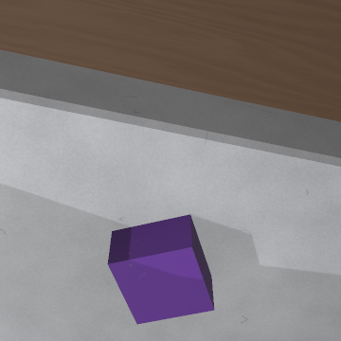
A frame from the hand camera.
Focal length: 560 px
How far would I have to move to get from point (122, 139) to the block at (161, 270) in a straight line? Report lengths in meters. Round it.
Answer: 0.05 m
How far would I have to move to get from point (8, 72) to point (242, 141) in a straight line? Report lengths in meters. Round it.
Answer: 0.08 m
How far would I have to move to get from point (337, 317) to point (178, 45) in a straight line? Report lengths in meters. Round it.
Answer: 0.81 m
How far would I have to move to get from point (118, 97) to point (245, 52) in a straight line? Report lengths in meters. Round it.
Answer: 0.85 m
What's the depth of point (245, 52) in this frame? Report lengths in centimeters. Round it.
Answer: 100 cm
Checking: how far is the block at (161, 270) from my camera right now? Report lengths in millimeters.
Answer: 189 mm
